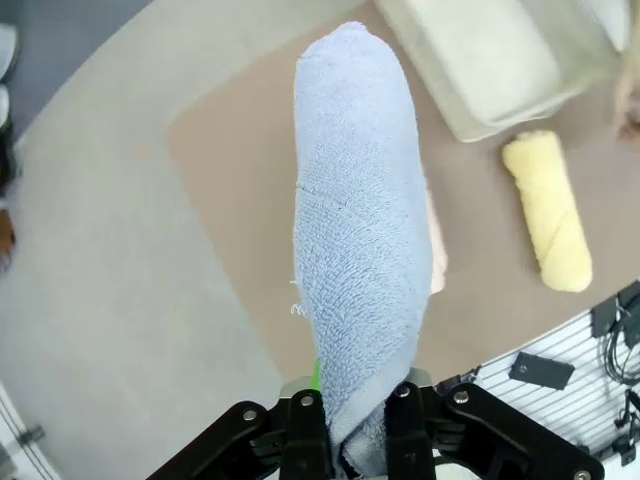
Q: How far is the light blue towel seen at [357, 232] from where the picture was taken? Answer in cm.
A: 12.8 centimetres, roughly.
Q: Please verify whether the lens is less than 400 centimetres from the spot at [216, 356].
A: Yes
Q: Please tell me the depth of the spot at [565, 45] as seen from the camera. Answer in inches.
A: That's 15.6 inches.
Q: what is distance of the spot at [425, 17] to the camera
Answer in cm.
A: Around 47.9 centimetres.
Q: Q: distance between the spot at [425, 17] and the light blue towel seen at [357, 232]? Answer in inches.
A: The distance is about 19.9 inches.
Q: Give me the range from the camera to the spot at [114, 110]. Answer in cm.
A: It's about 156.9 centimetres away.
